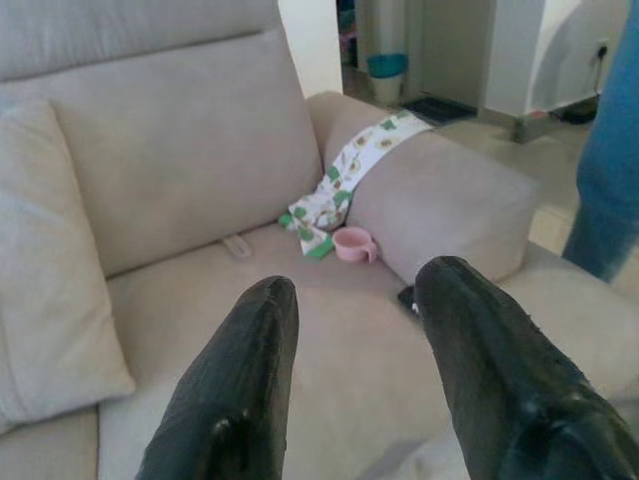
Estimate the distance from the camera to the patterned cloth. 34.4 inches
